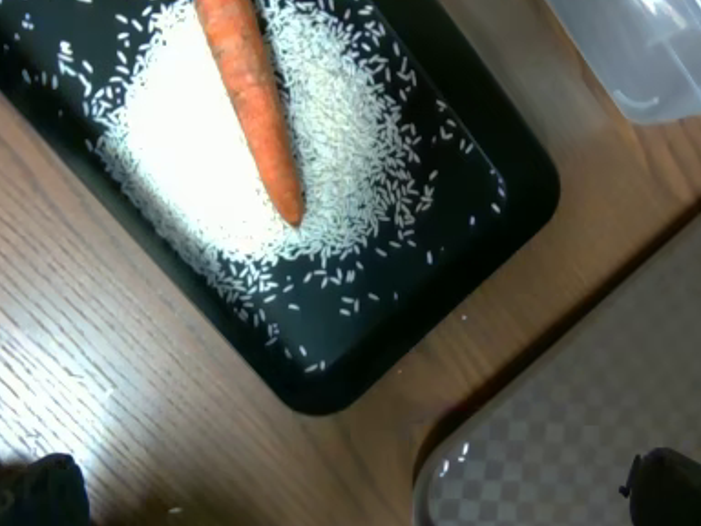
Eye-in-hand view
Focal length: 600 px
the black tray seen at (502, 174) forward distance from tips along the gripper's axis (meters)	0.26
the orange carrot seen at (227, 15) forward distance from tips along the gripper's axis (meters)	0.23
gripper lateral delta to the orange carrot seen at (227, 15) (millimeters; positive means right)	-61
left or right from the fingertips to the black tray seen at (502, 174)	right
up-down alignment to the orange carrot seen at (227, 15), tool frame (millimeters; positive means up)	59
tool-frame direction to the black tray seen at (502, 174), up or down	down
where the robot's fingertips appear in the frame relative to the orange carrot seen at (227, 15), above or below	below
